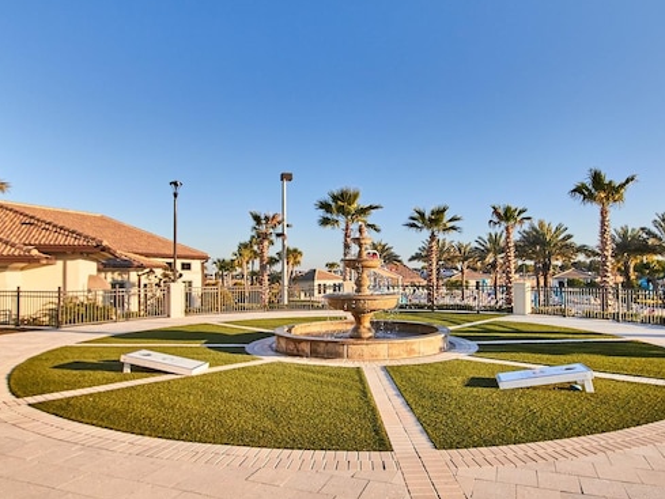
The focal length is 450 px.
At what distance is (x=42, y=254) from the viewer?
20070mm

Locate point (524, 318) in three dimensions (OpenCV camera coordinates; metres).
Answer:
(8.30, 3.01, 18.84)

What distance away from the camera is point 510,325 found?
16463 mm

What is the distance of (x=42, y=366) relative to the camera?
9944mm

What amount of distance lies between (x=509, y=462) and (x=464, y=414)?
62.9 inches

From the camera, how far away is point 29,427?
6041 millimetres

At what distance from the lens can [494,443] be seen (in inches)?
197

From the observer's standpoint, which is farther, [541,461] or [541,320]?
[541,320]

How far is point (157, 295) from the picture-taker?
2243 centimetres

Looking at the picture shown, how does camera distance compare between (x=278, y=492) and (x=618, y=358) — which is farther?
(x=618, y=358)

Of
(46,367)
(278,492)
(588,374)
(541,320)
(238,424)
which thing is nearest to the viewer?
(278,492)

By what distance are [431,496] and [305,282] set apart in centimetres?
5317

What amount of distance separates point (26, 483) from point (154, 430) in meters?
1.51

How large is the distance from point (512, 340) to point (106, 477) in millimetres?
11040

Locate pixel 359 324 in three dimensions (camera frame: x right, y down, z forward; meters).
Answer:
(0.76, 2.04, 12.17)

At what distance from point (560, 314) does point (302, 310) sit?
12934 millimetres

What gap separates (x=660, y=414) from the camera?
231 inches

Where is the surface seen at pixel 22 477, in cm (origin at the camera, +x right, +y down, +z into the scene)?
(-298, 222, 453)

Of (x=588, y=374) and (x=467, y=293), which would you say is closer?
(x=588, y=374)

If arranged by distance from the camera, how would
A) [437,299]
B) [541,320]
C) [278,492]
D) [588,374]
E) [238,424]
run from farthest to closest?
[437,299], [541,320], [588,374], [238,424], [278,492]

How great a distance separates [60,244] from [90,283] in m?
2.61

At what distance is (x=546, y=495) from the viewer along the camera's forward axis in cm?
380

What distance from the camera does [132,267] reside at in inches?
997
